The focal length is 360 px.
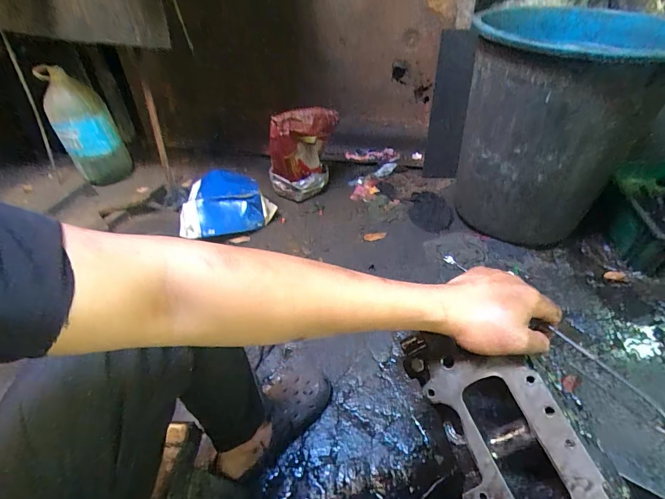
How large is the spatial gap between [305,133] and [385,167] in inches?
15.05

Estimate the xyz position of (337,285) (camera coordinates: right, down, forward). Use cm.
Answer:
(0.4, 3.0, 30.6)

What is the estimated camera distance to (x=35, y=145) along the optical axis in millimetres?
1537

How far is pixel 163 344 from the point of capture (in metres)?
0.276

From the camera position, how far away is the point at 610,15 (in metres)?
0.938

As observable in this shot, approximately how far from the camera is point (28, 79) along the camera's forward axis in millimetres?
1466

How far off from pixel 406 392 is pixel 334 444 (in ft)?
0.625

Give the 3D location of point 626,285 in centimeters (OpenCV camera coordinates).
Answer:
(79.5, 9.8, 97.8)

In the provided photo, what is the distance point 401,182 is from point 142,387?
1177 millimetres

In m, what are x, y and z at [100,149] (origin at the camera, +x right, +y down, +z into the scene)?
(-0.941, -0.406, 1.465)

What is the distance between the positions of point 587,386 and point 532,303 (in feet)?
2.086

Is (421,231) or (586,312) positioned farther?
(421,231)

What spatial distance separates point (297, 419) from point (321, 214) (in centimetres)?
73.8

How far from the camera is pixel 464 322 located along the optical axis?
323 mm

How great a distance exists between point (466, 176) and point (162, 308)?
105.6 cm

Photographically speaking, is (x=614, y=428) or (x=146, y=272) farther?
(x=614, y=428)

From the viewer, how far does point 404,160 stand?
1.512 m

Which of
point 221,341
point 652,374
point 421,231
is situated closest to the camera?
point 221,341

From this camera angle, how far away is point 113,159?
1.557m

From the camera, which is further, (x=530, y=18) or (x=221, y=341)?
(x=530, y=18)

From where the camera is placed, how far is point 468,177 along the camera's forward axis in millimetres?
1112

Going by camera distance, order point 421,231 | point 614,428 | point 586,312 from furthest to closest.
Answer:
point 421,231 → point 586,312 → point 614,428

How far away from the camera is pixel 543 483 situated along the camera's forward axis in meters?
0.351
